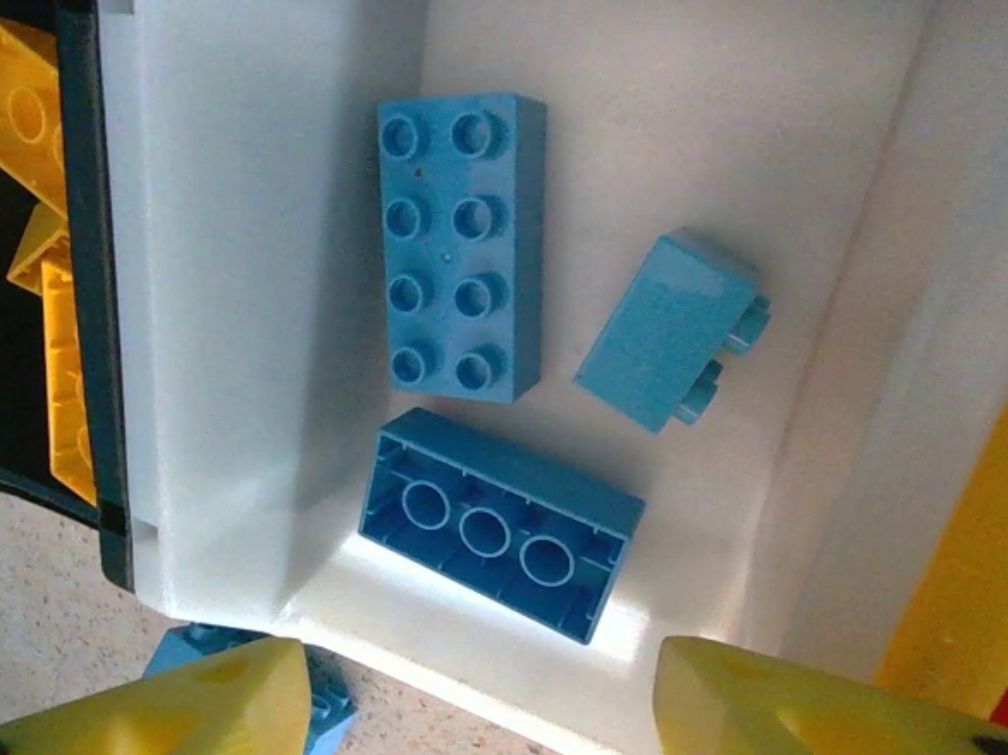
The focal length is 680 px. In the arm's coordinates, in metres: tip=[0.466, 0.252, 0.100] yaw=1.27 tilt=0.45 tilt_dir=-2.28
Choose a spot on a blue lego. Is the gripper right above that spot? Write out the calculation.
Blue lego: pixel (528, 532)
Spot straight below the gripper: (596, 501)
Offset right in the picture: about -0.014 m
Offset up in the picture: about -0.008 m
Picture right, in the arm's axes = (cos(yaw), sin(yaw)) = (cos(1.27), sin(1.27)) = (0.296, 0.955)
Picture up, in the arm's axes = (-sin(yaw), cos(yaw)) = (-0.955, 0.296)
Move = offset right * picture right + offset up * picture up = -0.014 * (0.296, 0.955) + (-0.008) * (-0.955, 0.296) = (0.003, -0.016) m
Target = tip + move = (0.466, 0.252) + (0.003, -0.016) = (0.469, 0.236) m
Distance to move = sqrt(0.003^2 + (-0.016)^2) = 0.016 m
Lined up (within 0.02 m)? 0.016 < 0.02, so yes
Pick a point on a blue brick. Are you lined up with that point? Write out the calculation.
Blue brick: pixel (694, 305)
Spot straight below the gripper: (596, 501)
Offset right in the picture: about 0.018 m
Offset up in the picture: about 0.045 m
Picture right, in the arm's axes = (cos(yaw), sin(yaw)) = (cos(1.27), sin(1.27)) = (0.296, 0.955)
Picture up, in the arm's axes = (-sin(yaw), cos(yaw)) = (-0.955, 0.296)
Move = offset right * picture right + offset up * picture up = 0.018 * (0.296, 0.955) + 0.045 * (-0.955, 0.296) = (-0.038, 0.031) m
Target = tip + move = (0.466, 0.252) + (-0.038, 0.031) = (0.428, 0.283) m
Distance to move = sqrt((-0.038)^2 + 0.031^2) = 0.049 m
Lined up (within 0.02 m)? 0.049 >= 0.02, so no
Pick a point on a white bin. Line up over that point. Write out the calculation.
White bin: pixel (838, 138)
Spot straight below the gripper: (596, 501)
Offset right in the picture: about 0.040 m
Offset up in the picture: about 0.074 m
Picture right, in the arm's axes = (cos(yaw), sin(yaw)) = (cos(1.27), sin(1.27)) = (0.296, 0.955)
Picture up, in the arm's axes = (-sin(yaw), cos(yaw)) = (-0.955, 0.296)
Move = offset right * picture right + offset up * picture up = 0.040 * (0.296, 0.955) + 0.074 * (-0.955, 0.296) = (-0.059, 0.060) m
Target = tip + move = (0.466, 0.252) + (-0.059, 0.060) = (0.407, 0.312) m
Distance to move = sqrt((-0.059)^2 + 0.060^2) = 0.084 m
Lined up before the move (within 0.02 m)? 0.084 >= 0.02, so no
